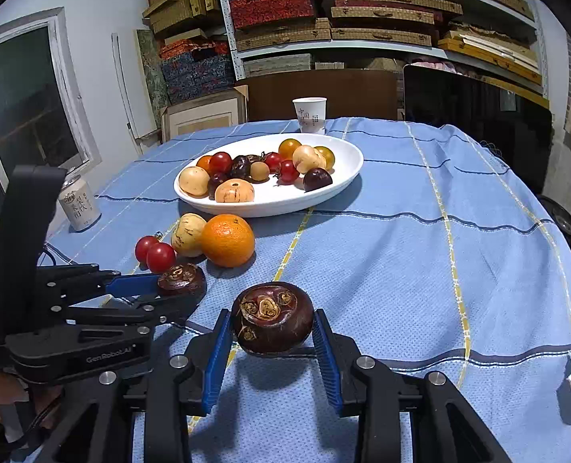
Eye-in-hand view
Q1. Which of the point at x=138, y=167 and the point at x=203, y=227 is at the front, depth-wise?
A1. The point at x=203, y=227

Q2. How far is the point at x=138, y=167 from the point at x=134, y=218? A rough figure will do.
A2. 11 inches

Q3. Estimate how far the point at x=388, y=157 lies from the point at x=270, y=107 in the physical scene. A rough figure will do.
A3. 43 inches

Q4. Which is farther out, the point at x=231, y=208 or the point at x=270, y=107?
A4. The point at x=270, y=107

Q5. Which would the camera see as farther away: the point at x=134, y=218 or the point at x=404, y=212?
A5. The point at x=134, y=218

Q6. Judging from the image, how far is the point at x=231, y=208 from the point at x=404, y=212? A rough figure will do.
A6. 7 inches

